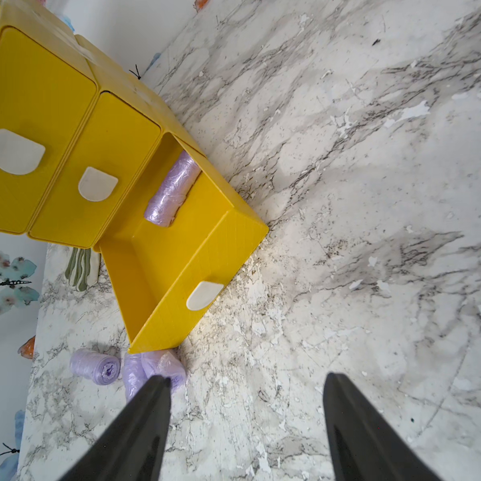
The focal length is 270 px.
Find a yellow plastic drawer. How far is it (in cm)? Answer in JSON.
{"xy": [118, 137], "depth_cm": 28.9}
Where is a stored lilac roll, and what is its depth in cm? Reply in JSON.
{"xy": [166, 201], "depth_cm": 35.0}
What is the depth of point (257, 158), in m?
0.318
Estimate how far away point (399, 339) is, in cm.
19.6
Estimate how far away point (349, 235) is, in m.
0.234
